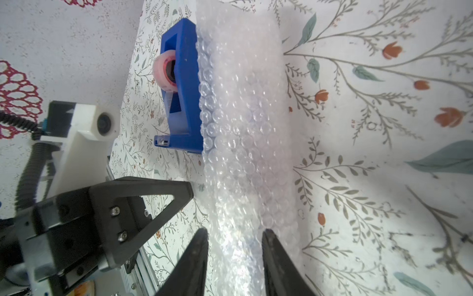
### I want to know the distance between the gripper fingertips and the pink-cored tape roll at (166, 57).
A) 12.0 cm B) 19.8 cm C) 7.2 cm D) 32.9 cm
B)

### How far would my fingertips travel in a straight line to get to the bubble wrap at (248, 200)?
A) 3.5 cm B) 7.2 cm
A)

